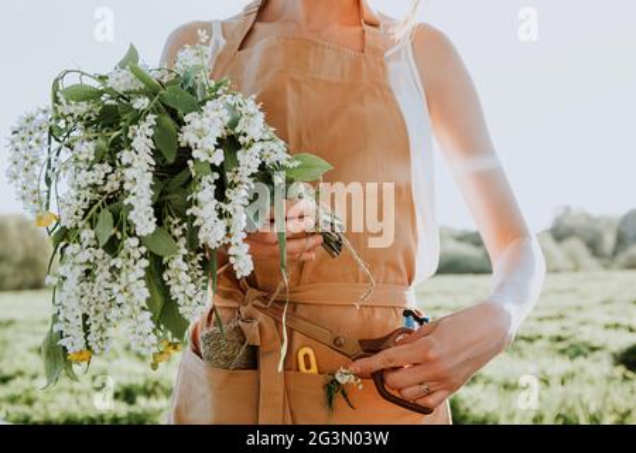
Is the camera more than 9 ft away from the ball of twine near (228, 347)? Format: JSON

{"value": false}

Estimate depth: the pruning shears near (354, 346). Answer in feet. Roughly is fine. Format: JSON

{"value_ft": 6}

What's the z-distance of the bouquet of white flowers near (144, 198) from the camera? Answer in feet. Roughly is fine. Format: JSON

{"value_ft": 5}

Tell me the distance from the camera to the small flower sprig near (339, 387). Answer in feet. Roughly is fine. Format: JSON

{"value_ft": 6}

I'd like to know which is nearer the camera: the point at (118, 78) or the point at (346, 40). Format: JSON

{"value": "point at (118, 78)"}

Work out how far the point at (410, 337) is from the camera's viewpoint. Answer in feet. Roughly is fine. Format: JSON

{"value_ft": 5}

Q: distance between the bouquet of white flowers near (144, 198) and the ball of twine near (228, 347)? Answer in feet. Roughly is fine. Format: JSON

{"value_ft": 1}

